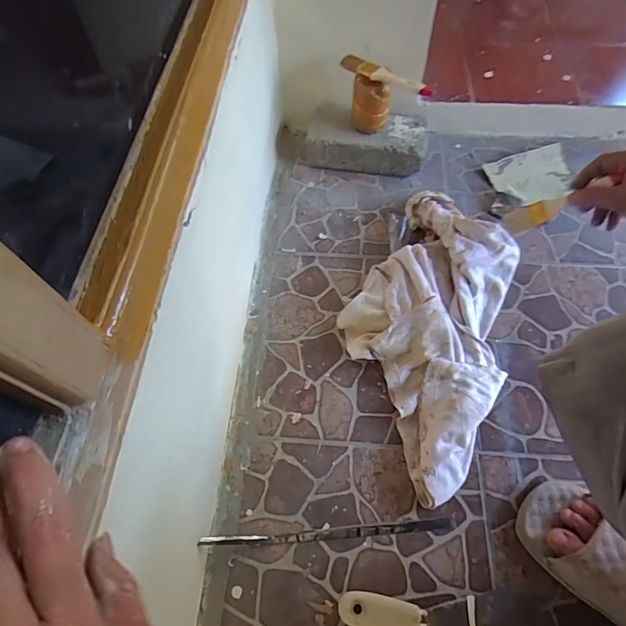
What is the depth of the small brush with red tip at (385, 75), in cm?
64.1
